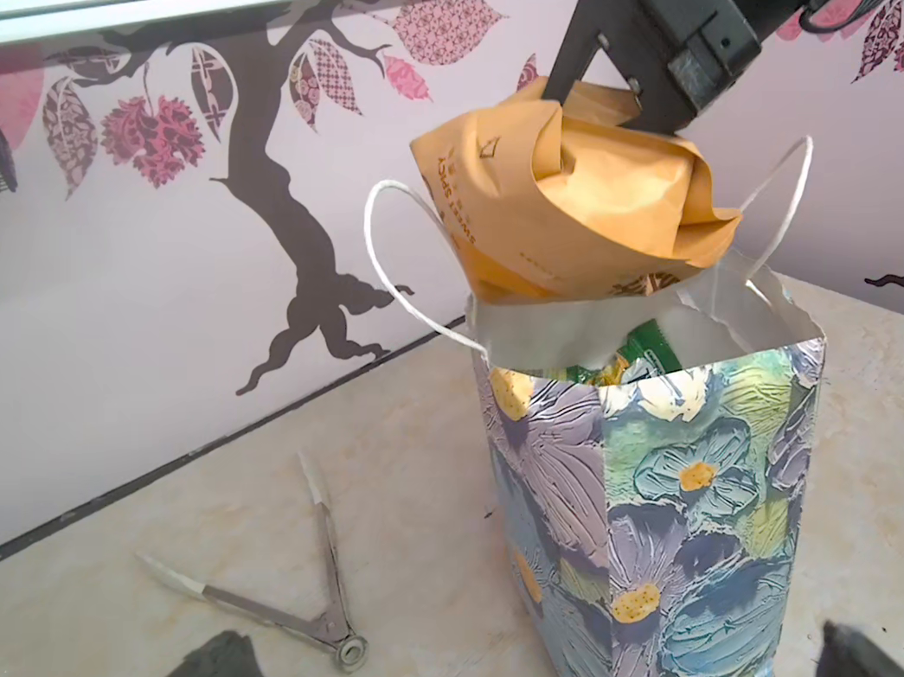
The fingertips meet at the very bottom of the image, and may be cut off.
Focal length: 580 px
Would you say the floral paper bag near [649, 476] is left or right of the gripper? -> right
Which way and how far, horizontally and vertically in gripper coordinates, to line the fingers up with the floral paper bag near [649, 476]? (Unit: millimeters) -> right: 54 millimeters, down: 75 millimeters
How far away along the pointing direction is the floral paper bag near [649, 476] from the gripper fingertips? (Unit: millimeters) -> 136 millimeters
